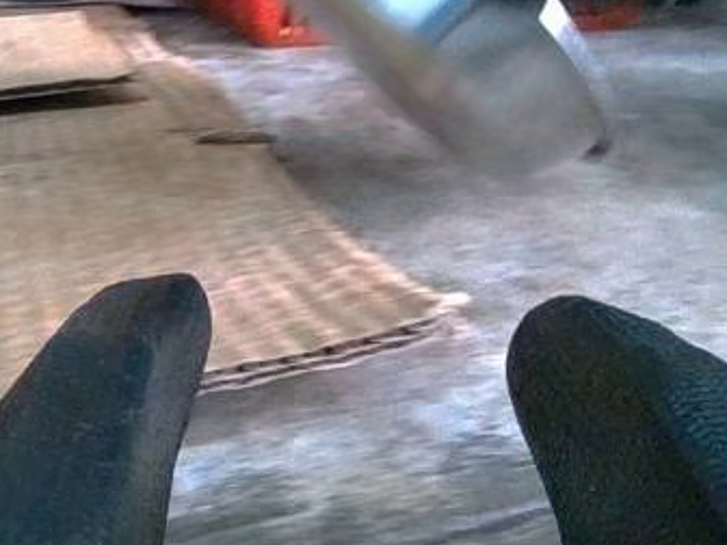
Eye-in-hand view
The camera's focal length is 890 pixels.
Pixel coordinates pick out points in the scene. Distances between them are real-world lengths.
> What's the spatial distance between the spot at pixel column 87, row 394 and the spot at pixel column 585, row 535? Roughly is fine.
around 0.05 m
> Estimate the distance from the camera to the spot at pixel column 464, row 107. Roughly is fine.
around 0.22 m
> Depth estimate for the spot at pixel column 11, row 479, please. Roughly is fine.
around 0.06 m
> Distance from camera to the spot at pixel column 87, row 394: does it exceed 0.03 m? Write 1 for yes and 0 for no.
1
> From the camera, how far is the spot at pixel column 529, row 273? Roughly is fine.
around 0.22 m
